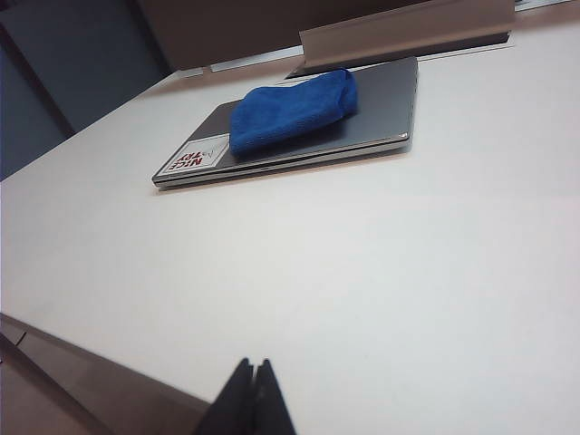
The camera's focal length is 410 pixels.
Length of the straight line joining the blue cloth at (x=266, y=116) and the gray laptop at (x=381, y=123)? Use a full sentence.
The blue cloth at (x=266, y=116) and the gray laptop at (x=381, y=123) sit about 14.1cm from each other.
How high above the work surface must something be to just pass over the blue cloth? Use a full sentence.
The top of the blue cloth is 5.6cm above the work surface.
